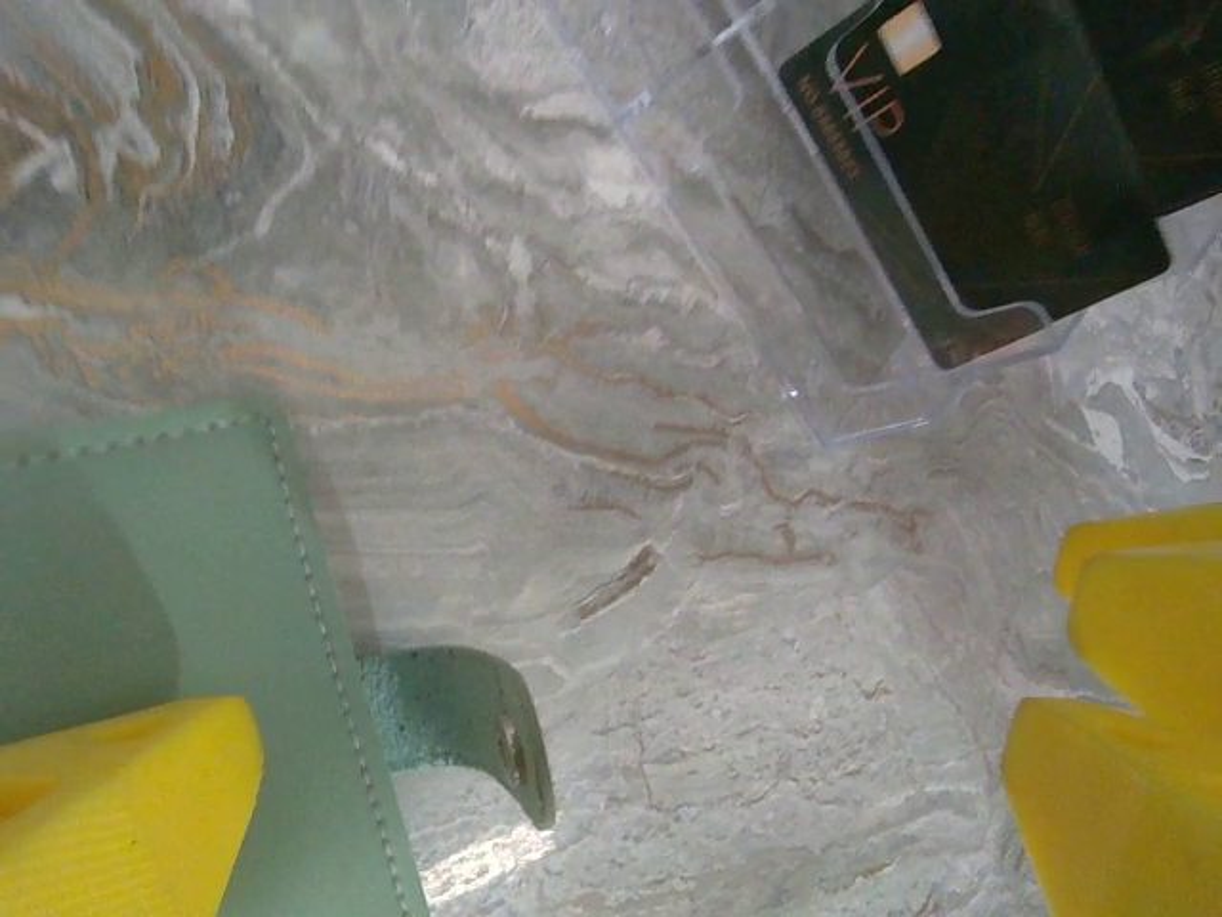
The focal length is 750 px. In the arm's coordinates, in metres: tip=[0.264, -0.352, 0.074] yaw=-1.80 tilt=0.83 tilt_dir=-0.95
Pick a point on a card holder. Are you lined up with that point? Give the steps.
Card holder: at (172, 554)
Spot straight below the gripper: (481, 693)
Gap right in the picture: about -0.046 m
Gap up in the picture: about 0.023 m
Picture right, in the arm's axes = (cos(yaw), sin(yaw)) = (cos(-1.80), sin(-1.80)) = (-0.227, -0.974)
Picture up, in the arm's axes = (-sin(yaw), cos(yaw)) = (0.974, -0.227)
Move = gap right * picture right + gap up * picture up = -0.046 * (-0.227, -0.974) + 0.023 * (0.974, -0.227) = (0.033, 0.040) m
Goal = tip + move = (0.264, -0.352) + (0.033, 0.040) = (0.297, -0.312) m
Length of the move = sqrt(0.033^2 + 0.040^2) = 0.052 m
Lined up (within 0.02 m)? 0.052 >= 0.02, so no
